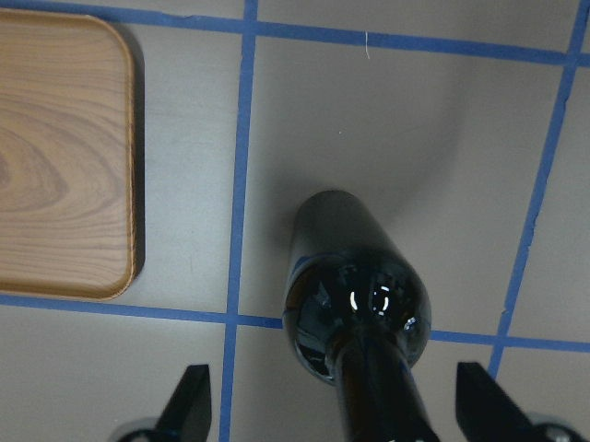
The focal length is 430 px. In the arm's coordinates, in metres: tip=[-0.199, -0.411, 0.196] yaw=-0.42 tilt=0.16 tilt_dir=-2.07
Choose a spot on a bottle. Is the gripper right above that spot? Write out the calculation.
Bottle: at (356, 277)
Going straight down, the gripper lands at: (330, 375)
Gap right in the image: about 0.014 m
Gap up in the image: about 0.023 m
Image right, in the arm's axes = (cos(yaw), sin(yaw)) = (cos(-0.42), sin(-0.42)) = (0.913, -0.408)
Image up, in the arm's axes = (-sin(yaw), cos(yaw)) = (0.408, 0.913)
Move = gap right * image right + gap up * image up = 0.014 * (0.913, -0.408) + 0.023 * (0.408, 0.913) = (0.022, 0.015) m
New position = tip + move = (-0.199, -0.411) + (0.022, 0.015) = (-0.177, -0.396) m
Length of the move = sqrt(0.022^2 + 0.015^2) = 0.027 m
Lined up (within 0.02 m)? 0.027 >= 0.02, so no
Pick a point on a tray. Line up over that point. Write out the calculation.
Tray: at (56, 157)
Going straight down, the gripper lands at: (330, 375)
Gap right in the image: about -0.206 m
Gap up in the image: about 0.060 m
Image right, in the arm's axes = (cos(yaw), sin(yaw)) = (cos(-0.42), sin(-0.42)) = (0.913, -0.408)
Image up, in the arm's axes = (-sin(yaw), cos(yaw)) = (0.408, 0.913)
Move = gap right * image right + gap up * image up = -0.206 * (0.913, -0.408) + 0.060 * (0.408, 0.913) = (-0.164, 0.139) m
New position = tip + move = (-0.199, -0.411) + (-0.164, 0.139) = (-0.363, -0.272) m
Length of the move = sqrt((-0.164)^2 + 0.139^2) = 0.215 m
Lined up to begin with (within 0.02 m)? 0.215 >= 0.02, so no
